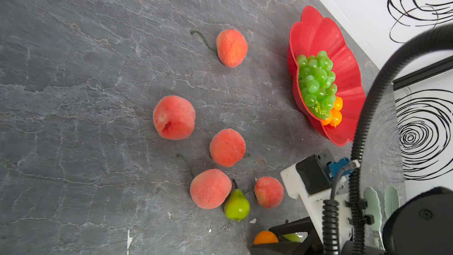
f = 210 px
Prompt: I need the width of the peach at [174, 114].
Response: 1.6 inches

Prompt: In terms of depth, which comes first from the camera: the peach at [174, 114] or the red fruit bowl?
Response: the peach

